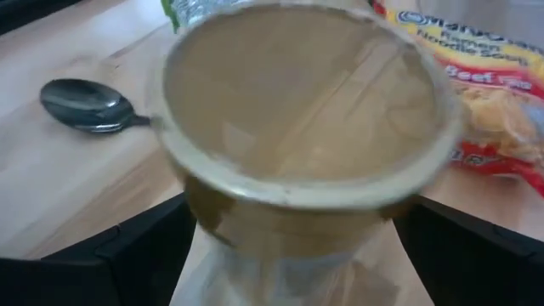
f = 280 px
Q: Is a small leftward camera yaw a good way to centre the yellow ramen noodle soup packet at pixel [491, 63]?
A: no
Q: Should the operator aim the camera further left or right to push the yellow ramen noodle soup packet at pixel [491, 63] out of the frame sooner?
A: left
